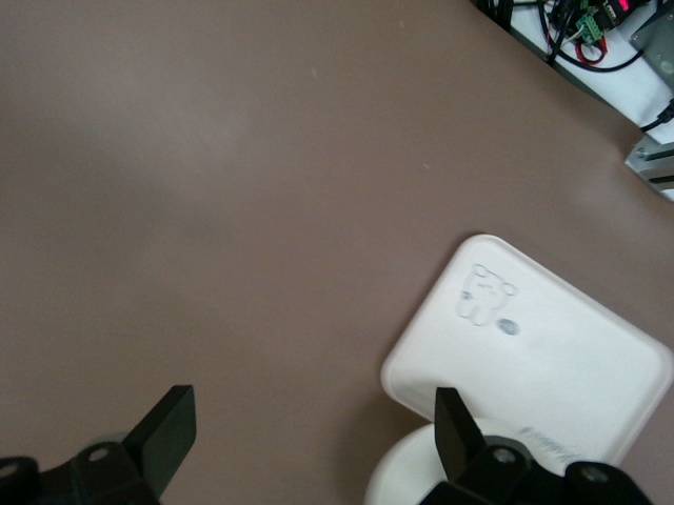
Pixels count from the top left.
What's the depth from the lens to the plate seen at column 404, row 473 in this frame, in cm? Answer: 47.0cm
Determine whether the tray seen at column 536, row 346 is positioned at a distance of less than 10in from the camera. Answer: no
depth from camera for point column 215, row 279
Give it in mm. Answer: 461mm
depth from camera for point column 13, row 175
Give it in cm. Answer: 44.0cm
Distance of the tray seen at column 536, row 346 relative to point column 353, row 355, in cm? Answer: 22.0cm
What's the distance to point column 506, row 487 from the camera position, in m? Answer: 0.092m
